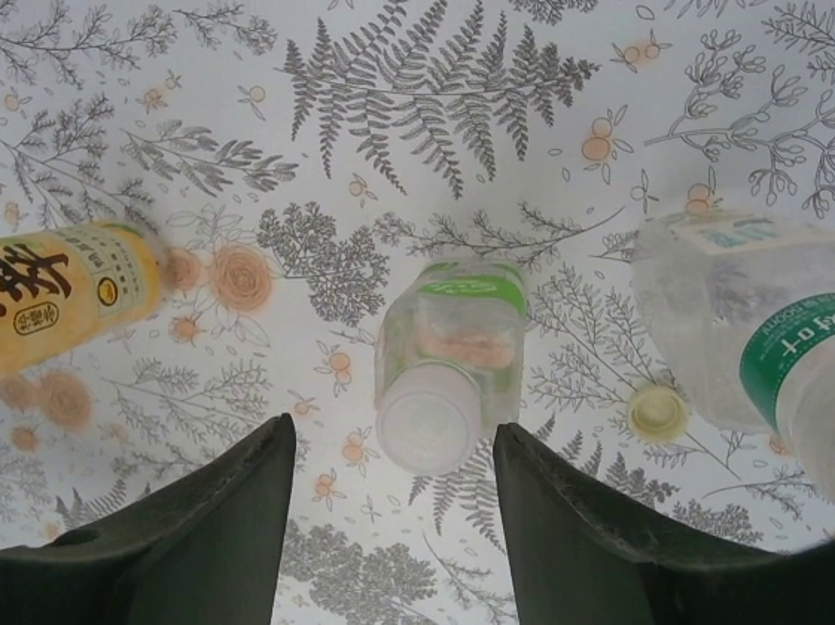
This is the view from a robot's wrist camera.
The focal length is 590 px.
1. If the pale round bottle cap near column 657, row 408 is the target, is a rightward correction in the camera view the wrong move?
no
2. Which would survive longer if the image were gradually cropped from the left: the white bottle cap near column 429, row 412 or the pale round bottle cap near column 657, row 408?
the pale round bottle cap
